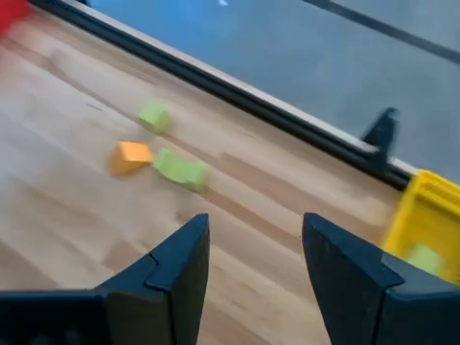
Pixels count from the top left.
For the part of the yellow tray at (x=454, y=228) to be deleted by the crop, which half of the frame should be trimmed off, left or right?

right

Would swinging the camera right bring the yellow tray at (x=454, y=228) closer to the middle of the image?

yes

